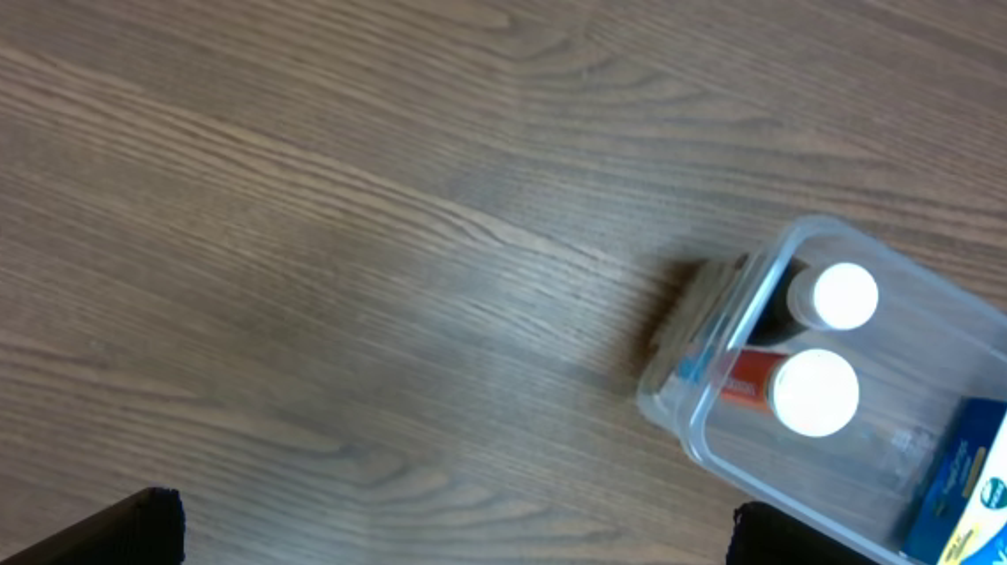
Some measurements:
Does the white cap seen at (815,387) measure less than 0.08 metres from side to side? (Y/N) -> Y
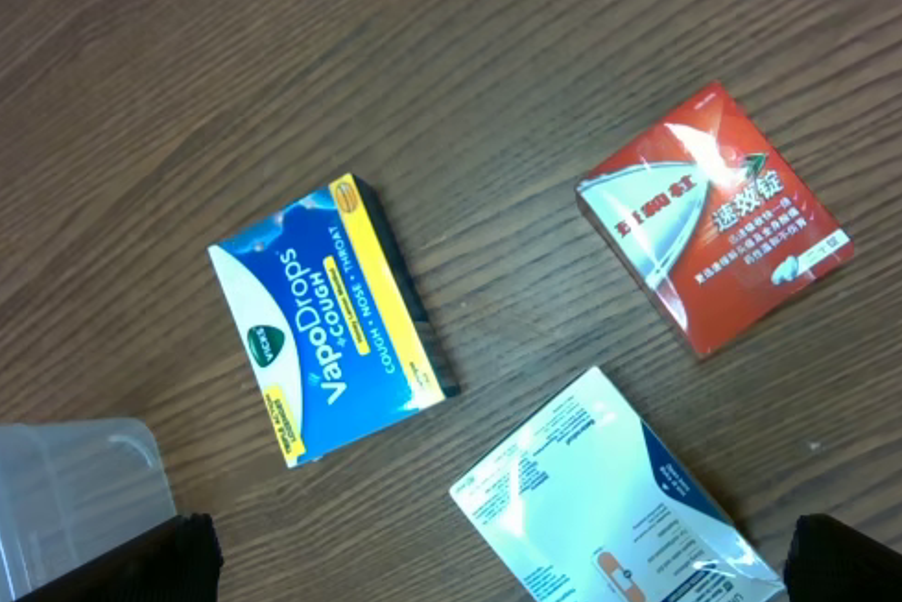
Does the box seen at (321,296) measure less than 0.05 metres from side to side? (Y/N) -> N
